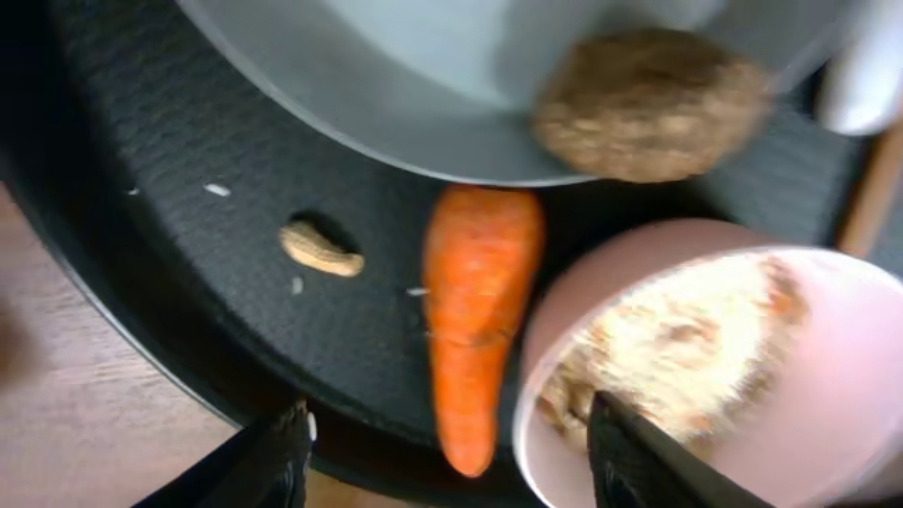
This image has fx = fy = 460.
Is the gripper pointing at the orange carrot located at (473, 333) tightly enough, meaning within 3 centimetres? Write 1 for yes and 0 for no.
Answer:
1
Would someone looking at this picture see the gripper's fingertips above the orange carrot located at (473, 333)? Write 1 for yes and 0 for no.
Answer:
0.
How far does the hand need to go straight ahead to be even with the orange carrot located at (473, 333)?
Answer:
In the gripper's forward direction, the gap from the tips to the orange carrot located at (473, 333) measures 1.8 inches.
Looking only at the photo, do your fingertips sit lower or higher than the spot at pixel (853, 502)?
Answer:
In the photo, the fingertips appear higher than the spot at pixel (853, 502).
